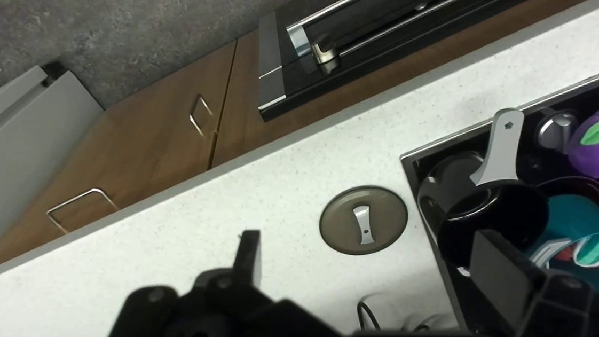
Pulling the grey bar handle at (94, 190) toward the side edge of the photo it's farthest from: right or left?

right

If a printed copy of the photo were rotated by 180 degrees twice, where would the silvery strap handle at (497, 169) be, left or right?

right

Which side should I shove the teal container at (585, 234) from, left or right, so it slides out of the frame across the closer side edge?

left

